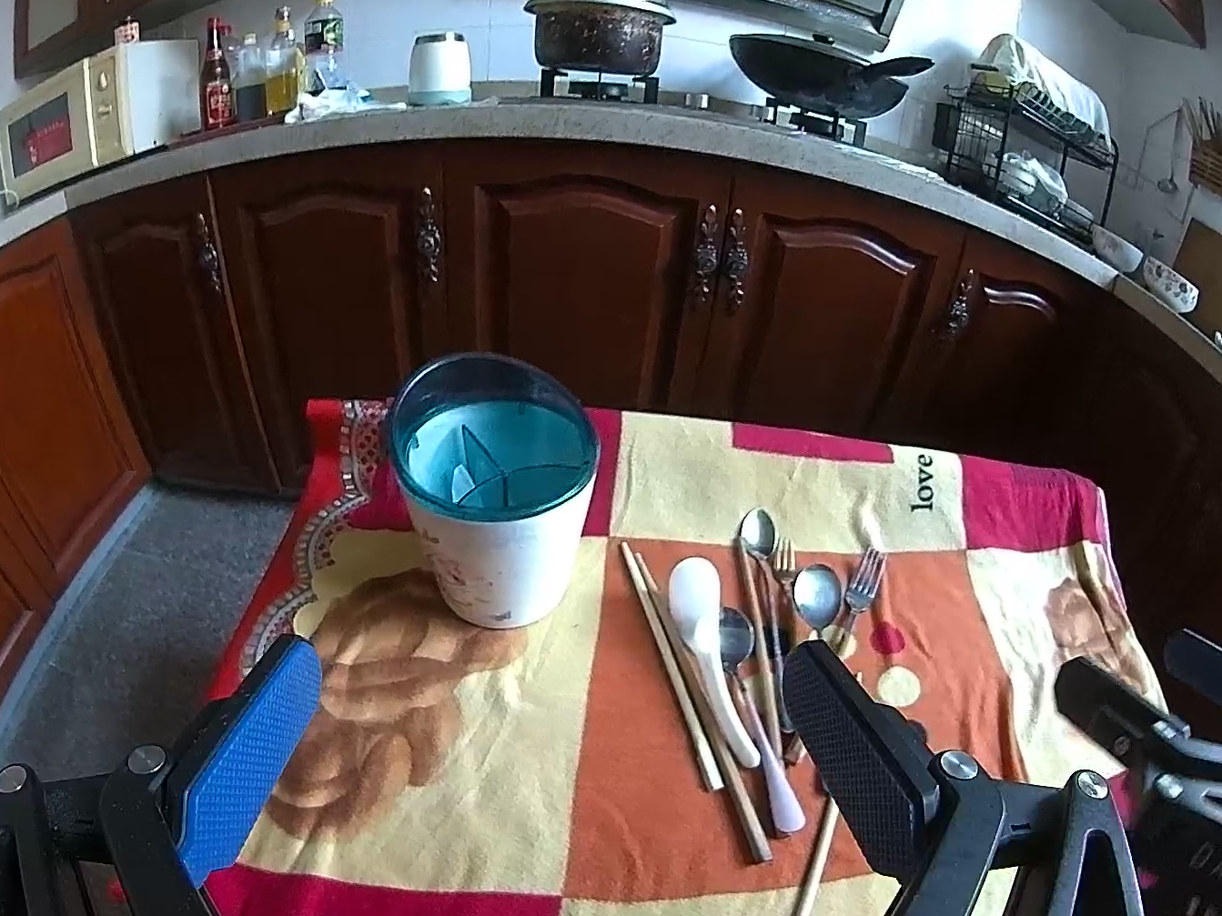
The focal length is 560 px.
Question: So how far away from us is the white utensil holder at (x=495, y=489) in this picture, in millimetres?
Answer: It's roughly 335 millimetres from the lens.

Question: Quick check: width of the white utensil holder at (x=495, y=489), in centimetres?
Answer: My estimate is 11.4 centimetres.

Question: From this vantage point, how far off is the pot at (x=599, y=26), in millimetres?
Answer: 645 millimetres, roughly.

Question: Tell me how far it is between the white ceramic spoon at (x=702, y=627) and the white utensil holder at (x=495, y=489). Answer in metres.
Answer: Estimated: 0.157 metres.

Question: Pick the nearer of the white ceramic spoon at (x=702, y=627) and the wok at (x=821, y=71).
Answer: The white ceramic spoon is closest.

